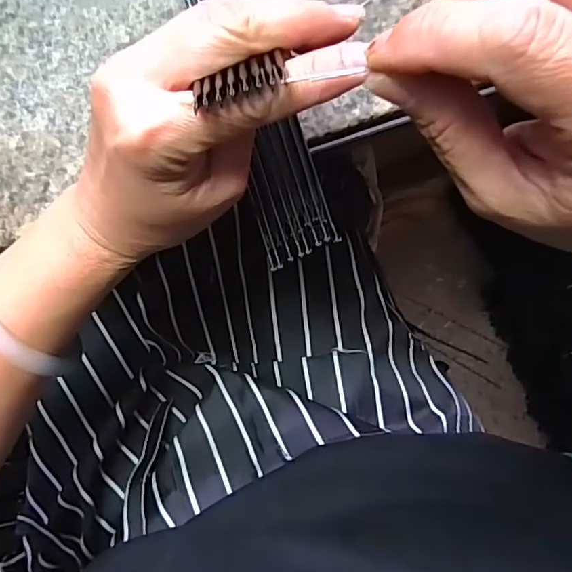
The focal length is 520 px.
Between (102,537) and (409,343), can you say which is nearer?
(102,537)

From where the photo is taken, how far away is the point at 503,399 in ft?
3.554

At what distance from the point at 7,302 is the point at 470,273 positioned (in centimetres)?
94.5

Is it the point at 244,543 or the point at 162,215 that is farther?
the point at 244,543

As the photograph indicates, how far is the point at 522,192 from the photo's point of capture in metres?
0.157

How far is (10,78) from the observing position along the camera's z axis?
260 mm

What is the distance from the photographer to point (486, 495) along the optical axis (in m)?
0.262

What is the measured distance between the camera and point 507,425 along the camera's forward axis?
1092mm

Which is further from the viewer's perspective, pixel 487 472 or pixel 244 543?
pixel 487 472

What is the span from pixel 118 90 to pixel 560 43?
0.128m

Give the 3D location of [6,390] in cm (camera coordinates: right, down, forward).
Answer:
(-12.7, 4.8, 22.5)

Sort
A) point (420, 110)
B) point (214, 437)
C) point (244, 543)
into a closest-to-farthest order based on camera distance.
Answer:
1. point (420, 110)
2. point (244, 543)
3. point (214, 437)

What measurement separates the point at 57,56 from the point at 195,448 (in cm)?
26.1

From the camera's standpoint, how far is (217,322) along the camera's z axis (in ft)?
1.434

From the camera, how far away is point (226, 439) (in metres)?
0.365

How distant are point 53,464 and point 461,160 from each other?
1.245ft

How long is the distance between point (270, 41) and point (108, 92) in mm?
56

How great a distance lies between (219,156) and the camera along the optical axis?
0.197 metres

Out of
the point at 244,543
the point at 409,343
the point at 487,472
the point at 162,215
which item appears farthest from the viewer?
the point at 409,343

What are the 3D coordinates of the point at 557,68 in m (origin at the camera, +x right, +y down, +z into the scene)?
(0.058, -0.046, 0.117)

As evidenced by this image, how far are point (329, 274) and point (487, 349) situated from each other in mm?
760

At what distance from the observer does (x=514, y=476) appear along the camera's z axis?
27.4cm

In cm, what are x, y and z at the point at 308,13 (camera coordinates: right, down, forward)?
(0.7, -9.0, 17.6)
